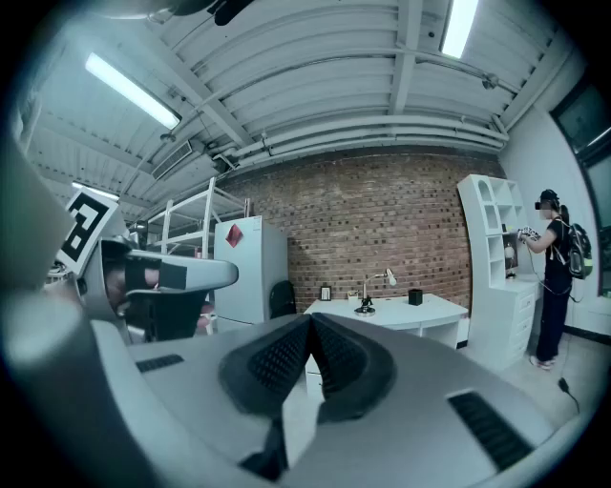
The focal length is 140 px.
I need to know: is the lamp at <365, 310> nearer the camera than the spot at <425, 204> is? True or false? true
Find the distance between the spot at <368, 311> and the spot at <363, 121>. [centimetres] 177 centimetres
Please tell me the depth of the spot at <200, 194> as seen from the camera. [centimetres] 128 centimetres
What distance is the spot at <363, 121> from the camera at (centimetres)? 117 centimetres
